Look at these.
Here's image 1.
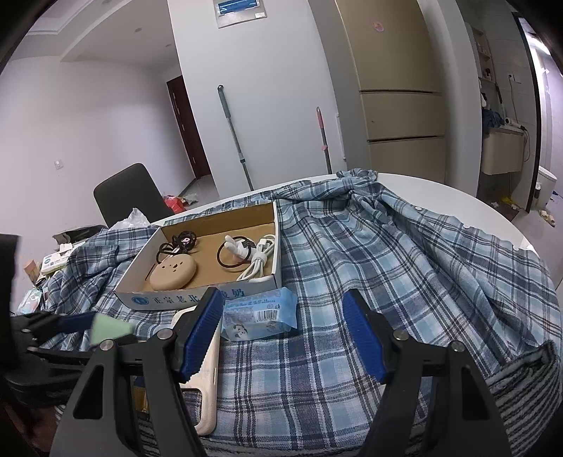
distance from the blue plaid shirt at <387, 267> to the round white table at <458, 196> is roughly 0.28 m
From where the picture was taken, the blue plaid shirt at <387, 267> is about 0.24 m away.
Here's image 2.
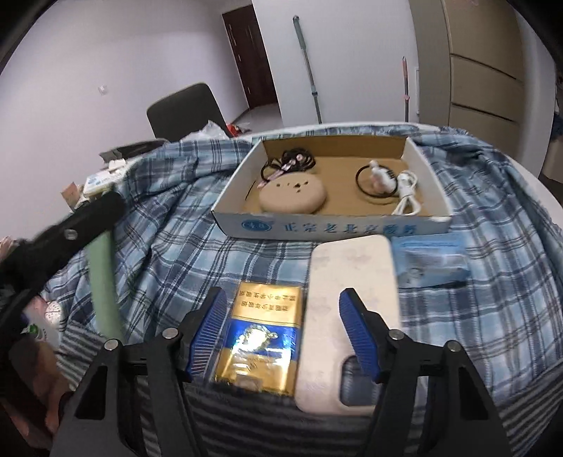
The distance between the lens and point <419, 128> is 0.38 m.
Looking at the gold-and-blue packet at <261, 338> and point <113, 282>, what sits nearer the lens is point <113, 282>.
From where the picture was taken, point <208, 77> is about 2.36 m away.
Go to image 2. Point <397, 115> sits 1.11 m from the camera.
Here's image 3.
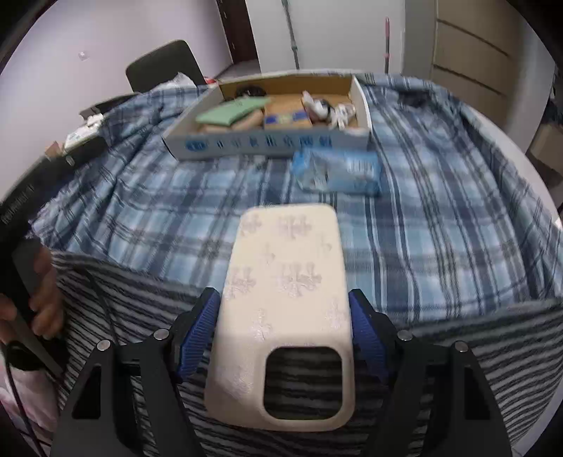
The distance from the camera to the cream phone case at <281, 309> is 0.11 m.
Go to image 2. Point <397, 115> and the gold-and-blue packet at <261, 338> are 1.50 m apart.
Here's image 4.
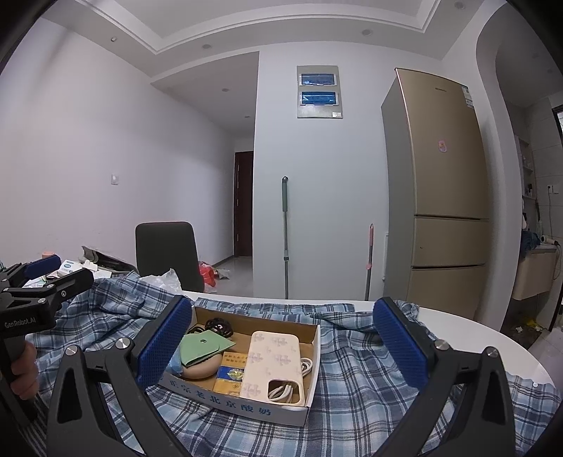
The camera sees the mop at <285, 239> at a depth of 1.47 m.
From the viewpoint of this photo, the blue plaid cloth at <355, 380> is 0.23 m away.
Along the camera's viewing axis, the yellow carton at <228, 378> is 0.22 m out.
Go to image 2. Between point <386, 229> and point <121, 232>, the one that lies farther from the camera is point <121, 232>.
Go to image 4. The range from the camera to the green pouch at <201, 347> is 0.27 m.
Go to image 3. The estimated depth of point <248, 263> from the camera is 0.13 m.
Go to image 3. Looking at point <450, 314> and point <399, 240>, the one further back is point <399, 240>.
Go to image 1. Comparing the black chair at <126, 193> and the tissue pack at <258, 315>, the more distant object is the black chair.
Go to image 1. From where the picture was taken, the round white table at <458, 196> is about 0.33 m away.
